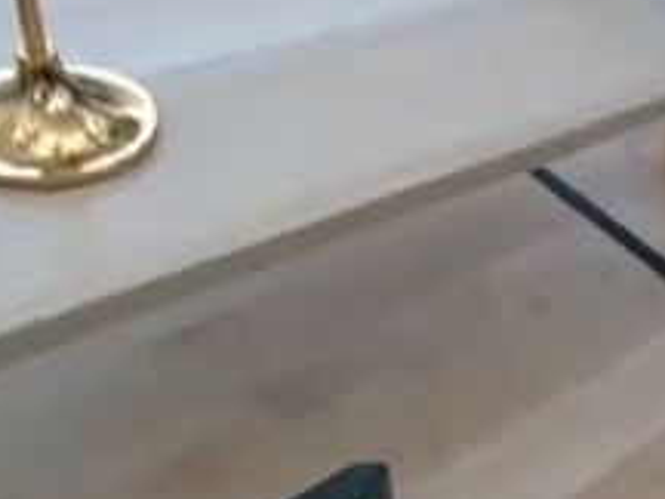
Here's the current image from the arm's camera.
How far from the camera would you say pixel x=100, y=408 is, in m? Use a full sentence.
Along the camera's viewing axis, pixel x=100, y=408 is 0.478 metres out.

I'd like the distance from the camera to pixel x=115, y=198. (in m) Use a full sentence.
Relative to the camera, pixel x=115, y=198 sits at a depth of 0.349 metres.

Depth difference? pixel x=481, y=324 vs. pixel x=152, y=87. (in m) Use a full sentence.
Compared with pixel x=152, y=87, pixel x=481, y=324 is farther from the lens by 0.120 metres.

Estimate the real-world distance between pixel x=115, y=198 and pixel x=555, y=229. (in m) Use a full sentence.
The distance separating pixel x=115, y=198 and pixel x=555, y=229 is roughly 0.309 metres.

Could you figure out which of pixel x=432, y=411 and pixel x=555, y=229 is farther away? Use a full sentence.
Comparing pixel x=555, y=229 and pixel x=432, y=411, the more distant object is pixel x=555, y=229.

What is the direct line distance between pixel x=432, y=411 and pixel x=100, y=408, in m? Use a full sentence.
In the real scene, pixel x=432, y=411 and pixel x=100, y=408 are separated by 0.147 metres, point to point.

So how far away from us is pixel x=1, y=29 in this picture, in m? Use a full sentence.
The distance from the camera to pixel x=1, y=29 is 0.427 metres.

